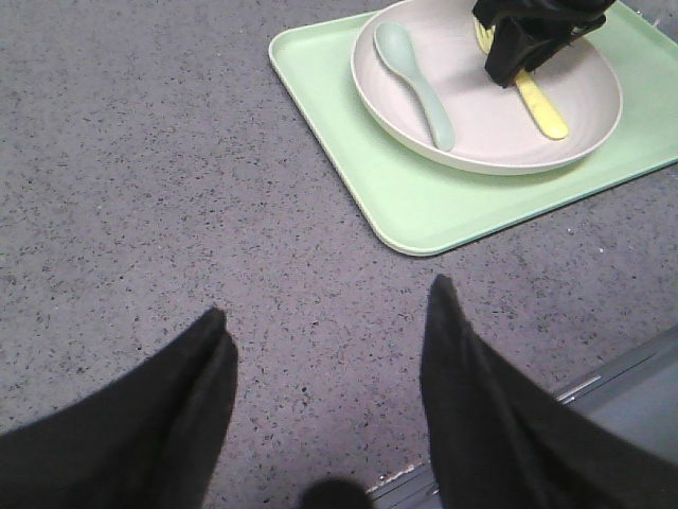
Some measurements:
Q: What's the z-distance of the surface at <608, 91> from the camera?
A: The depth is 43.8 centimetres.
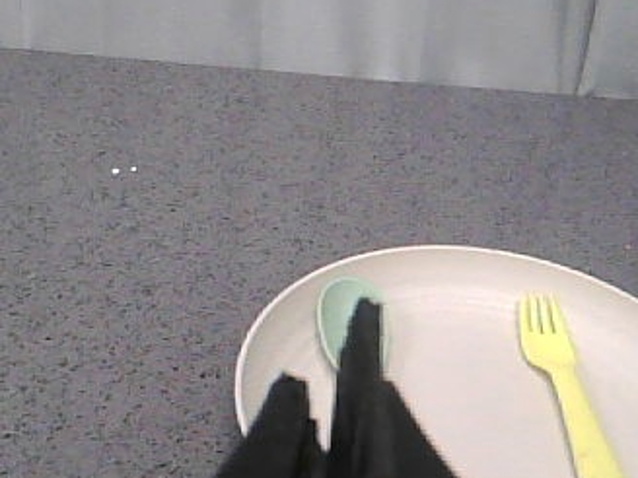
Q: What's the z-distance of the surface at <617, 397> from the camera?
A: The depth is 44.5 centimetres.
